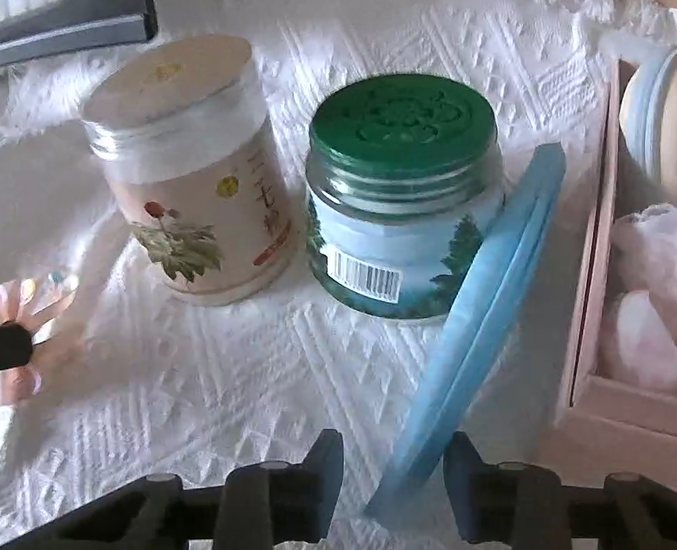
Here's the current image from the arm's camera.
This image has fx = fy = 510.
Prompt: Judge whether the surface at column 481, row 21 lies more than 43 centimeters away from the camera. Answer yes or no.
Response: no

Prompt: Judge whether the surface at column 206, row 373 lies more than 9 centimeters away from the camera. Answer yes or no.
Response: yes

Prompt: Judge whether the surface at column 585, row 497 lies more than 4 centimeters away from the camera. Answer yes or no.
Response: yes

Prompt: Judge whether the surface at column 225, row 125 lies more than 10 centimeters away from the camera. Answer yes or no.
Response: yes

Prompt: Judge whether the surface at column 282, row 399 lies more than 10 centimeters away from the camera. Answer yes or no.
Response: yes

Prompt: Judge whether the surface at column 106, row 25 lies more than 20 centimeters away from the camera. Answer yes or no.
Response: yes

